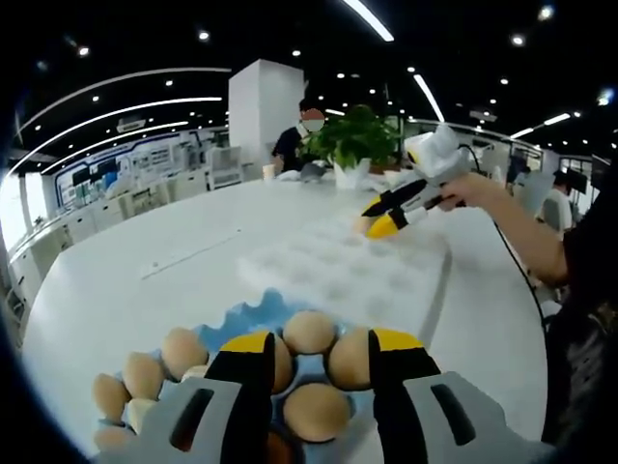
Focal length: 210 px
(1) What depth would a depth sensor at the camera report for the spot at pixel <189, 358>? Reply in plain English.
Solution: Around 10.8cm.
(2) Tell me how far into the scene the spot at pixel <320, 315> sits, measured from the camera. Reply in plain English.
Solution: The depth is 15.4cm.
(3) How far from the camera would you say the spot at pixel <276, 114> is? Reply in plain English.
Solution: Maybe 285.7cm.
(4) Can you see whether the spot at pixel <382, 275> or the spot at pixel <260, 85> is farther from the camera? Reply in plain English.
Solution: The spot at pixel <260, 85> is the farther one.
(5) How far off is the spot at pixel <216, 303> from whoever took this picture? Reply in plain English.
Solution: The camera is 22.6cm from the spot at pixel <216, 303>.
